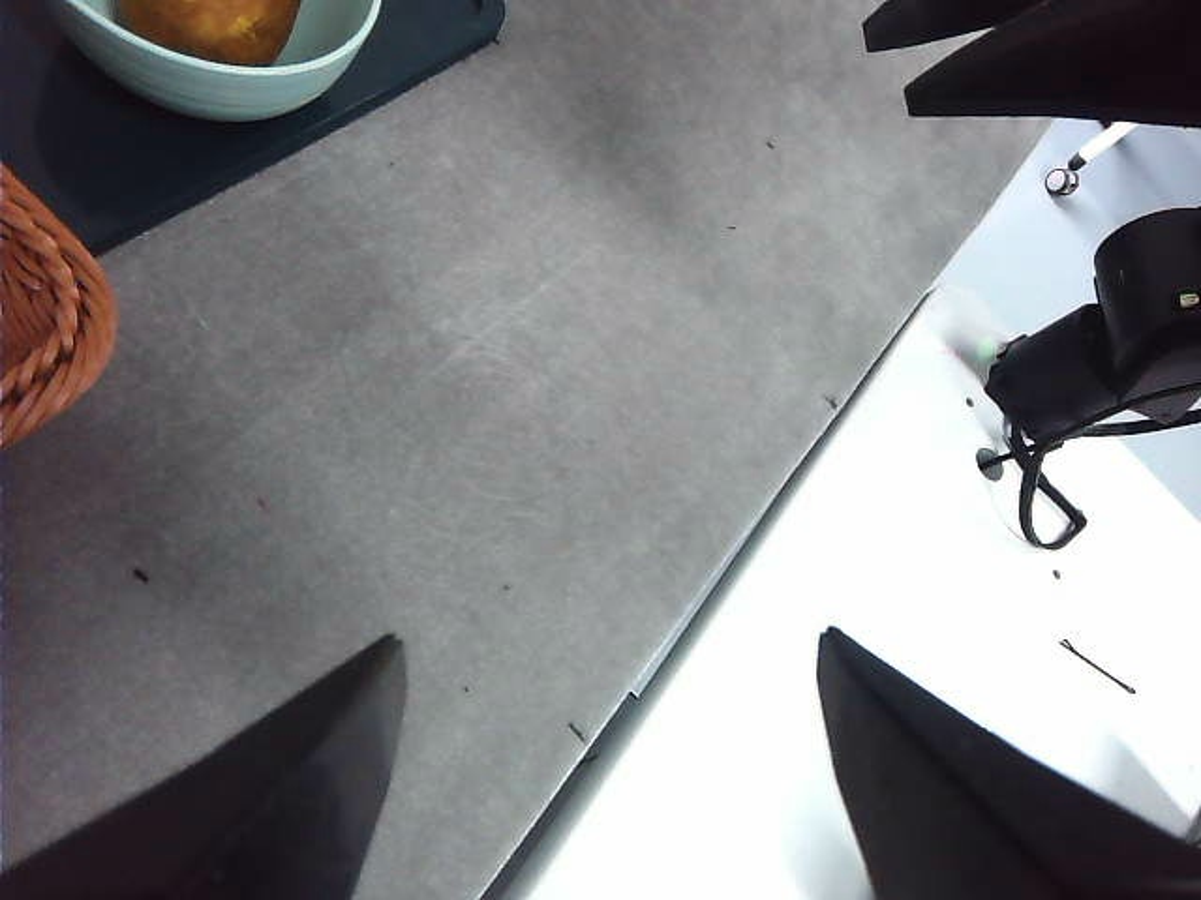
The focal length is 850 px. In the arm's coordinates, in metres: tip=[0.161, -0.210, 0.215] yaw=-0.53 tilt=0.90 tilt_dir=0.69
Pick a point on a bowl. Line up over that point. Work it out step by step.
Bowl: at (201, 89)
Going straight down, the gripper lands at: (385, 787)
Offset right in the picture ≈ -0.096 m
Offset up in the picture ≈ 0.210 m
Picture right, in the arm's axes = (cos(yaw), sin(yaw)) = (cos(-0.53), sin(-0.53)) = (0.863, -0.506)
Picture up, in the arm's axes = (-sin(yaw), cos(yaw)) = (0.506, 0.863)
Move = offset right · picture right + offset up · picture up = -0.096 · (0.863, -0.506) + 0.210 · (0.506, 0.863) = (0.023, 0.230) m
New position = tip + move = (0.161, -0.210) + (0.023, 0.230) = (0.184, 0.020) m
Length of the move = √(0.023² + 0.230²) = 0.231 m
Lined up before the move (within 0.02 m)? 0.231 ≥ 0.02, so no
